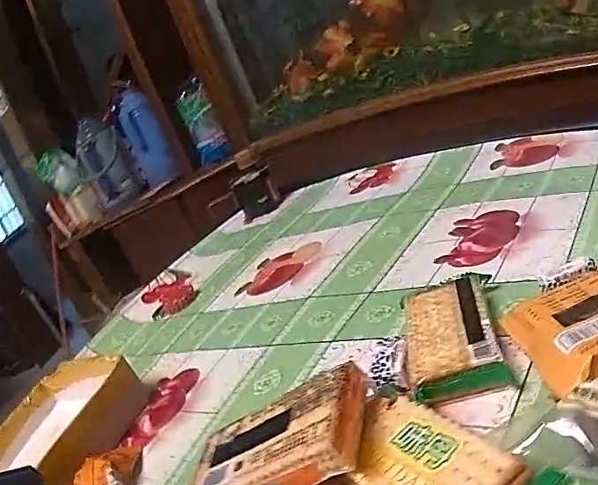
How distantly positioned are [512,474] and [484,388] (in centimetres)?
7.2

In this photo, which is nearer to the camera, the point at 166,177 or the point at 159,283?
the point at 159,283

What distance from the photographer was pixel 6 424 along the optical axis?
0.477 m

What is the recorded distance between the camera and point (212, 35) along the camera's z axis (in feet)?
5.186

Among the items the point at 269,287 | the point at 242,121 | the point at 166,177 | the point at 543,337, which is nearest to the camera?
the point at 543,337

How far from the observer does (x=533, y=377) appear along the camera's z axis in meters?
0.240

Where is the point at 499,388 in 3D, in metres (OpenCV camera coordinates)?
(0.097, 0.070, 0.244)

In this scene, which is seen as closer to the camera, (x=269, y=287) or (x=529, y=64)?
(x=269, y=287)

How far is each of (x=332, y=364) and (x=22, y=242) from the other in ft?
14.073

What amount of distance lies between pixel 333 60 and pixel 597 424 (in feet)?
4.513

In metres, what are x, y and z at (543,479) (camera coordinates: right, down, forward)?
(0.089, 0.087, 0.171)

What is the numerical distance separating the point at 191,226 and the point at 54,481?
55.14 inches

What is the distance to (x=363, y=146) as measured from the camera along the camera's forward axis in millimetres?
1437

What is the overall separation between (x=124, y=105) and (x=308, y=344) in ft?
5.480

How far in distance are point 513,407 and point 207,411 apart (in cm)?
21.4

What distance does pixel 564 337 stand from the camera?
22.4cm

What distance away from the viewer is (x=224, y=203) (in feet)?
5.588

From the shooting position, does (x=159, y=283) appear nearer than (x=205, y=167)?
Yes

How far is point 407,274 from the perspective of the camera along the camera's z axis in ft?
1.301

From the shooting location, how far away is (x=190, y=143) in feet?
5.828

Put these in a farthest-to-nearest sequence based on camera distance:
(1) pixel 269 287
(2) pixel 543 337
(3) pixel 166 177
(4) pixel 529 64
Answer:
(3) pixel 166 177, (4) pixel 529 64, (1) pixel 269 287, (2) pixel 543 337

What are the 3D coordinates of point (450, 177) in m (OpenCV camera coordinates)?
(0.154, -0.071, 0.552)

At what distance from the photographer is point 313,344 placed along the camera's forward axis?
0.366 metres
